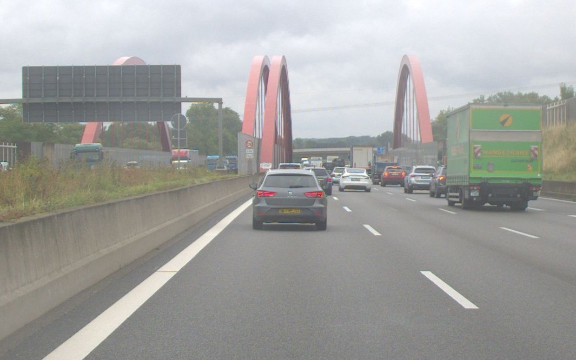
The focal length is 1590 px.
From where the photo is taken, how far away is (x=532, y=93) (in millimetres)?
54522

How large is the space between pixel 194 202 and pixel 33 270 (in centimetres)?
2143

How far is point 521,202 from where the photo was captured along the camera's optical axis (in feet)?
187

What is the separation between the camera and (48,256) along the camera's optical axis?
1591 centimetres

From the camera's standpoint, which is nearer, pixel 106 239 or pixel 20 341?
pixel 20 341

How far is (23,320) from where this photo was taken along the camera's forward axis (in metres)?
13.9

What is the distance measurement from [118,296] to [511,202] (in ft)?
132

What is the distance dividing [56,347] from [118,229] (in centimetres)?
886

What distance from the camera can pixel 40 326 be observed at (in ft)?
47.7

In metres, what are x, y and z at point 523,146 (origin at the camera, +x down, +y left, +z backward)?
(-1.14, -8.06, -54.52)

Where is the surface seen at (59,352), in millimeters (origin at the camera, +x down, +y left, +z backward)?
(1322, 1764, -12340)

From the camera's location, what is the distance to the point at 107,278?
1964cm

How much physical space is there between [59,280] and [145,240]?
878cm

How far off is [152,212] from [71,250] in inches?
370

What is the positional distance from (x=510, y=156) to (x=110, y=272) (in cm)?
3573

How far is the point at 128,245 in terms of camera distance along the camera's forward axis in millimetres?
22752

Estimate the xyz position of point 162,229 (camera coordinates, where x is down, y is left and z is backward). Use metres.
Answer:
(0.87, 2.21, -28.19)

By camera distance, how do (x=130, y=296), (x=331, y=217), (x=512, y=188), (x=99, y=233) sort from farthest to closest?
1. (x=512, y=188)
2. (x=331, y=217)
3. (x=99, y=233)
4. (x=130, y=296)

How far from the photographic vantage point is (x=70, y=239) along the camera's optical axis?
685 inches

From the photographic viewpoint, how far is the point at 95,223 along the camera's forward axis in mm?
19590

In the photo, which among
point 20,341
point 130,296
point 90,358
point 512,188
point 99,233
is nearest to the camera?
point 90,358

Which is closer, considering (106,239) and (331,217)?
(106,239)

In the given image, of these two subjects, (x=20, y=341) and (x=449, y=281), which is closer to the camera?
(x=20, y=341)
